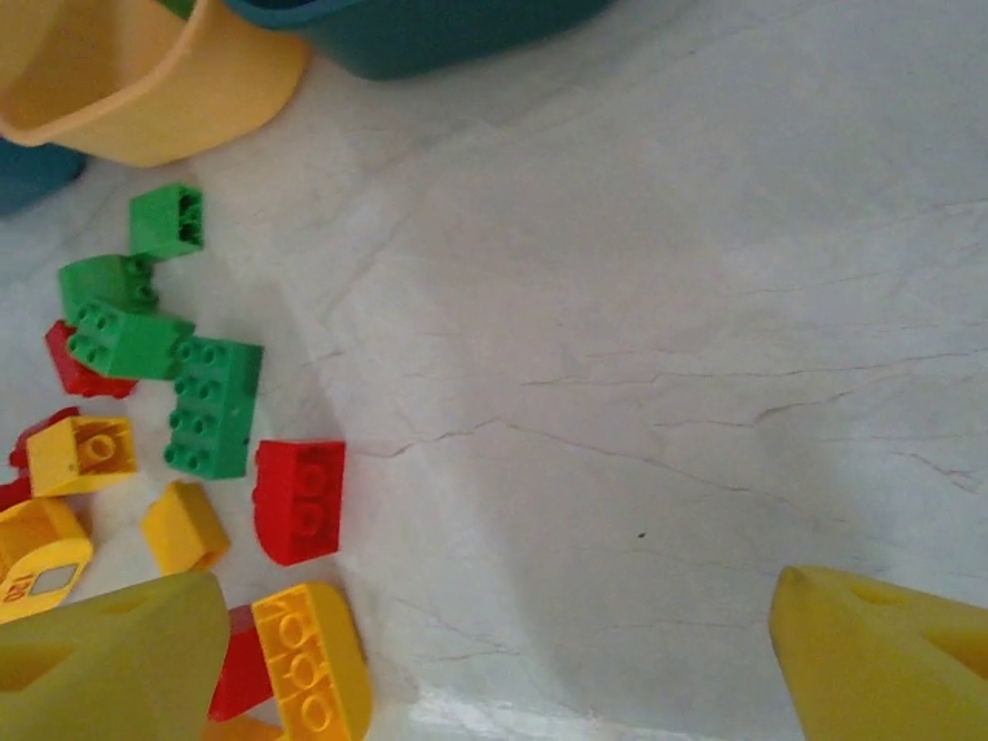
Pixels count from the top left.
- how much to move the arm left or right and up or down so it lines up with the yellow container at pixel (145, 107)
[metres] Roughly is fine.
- 0.14m left, then 0.06m up
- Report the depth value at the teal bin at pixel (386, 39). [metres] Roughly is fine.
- 0.22m
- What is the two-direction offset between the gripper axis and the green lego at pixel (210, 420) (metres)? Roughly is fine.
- 0.13m left, then 0.07m down
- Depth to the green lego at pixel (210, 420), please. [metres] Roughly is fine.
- 0.27m
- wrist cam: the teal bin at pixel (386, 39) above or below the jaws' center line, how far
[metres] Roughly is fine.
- 0.08m up
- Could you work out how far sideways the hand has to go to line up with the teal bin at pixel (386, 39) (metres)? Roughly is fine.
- 0.04m left
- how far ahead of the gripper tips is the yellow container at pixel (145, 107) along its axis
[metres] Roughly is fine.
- 0.20m
